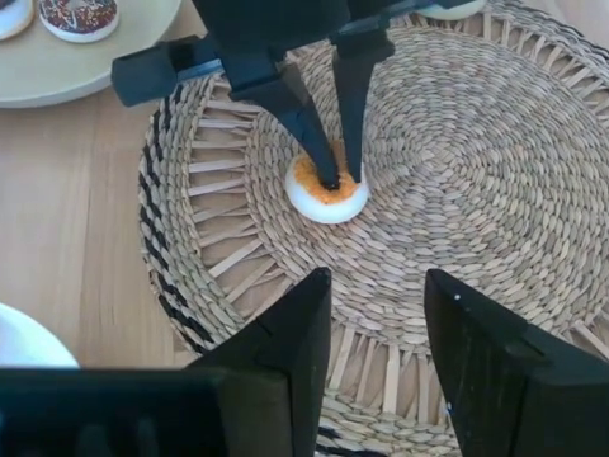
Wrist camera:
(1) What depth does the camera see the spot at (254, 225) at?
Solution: 241 millimeters
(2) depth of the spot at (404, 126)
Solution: 272 millimeters
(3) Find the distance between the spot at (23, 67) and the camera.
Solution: 283 millimeters
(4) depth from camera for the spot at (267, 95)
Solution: 183 millimeters
